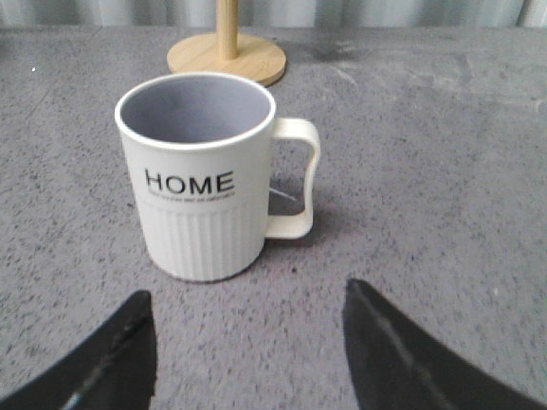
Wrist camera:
I need to move sideways to line up with the cup at pixel column 197, row 174, and the move is 2.5 centimeters left.
Along where the gripper points, the separation between its tips and the cup at pixel column 197, row 174 is 11.4 centimeters.
